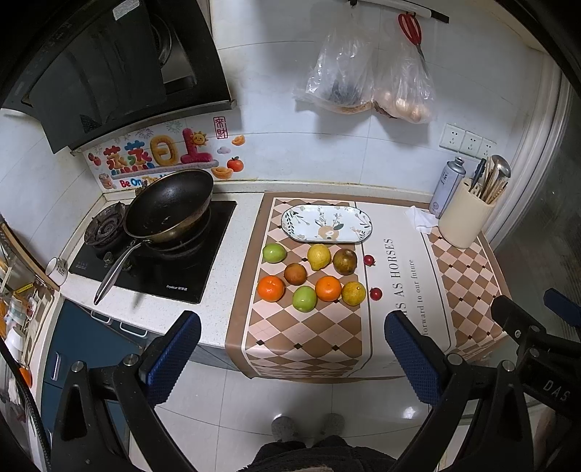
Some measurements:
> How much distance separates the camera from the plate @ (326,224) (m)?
0.674 m
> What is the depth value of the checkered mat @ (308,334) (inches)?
18.3 in
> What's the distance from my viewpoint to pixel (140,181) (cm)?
78.6 cm
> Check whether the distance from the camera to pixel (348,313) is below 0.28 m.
no
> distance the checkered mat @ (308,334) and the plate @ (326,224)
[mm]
342 mm
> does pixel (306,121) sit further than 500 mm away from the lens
yes
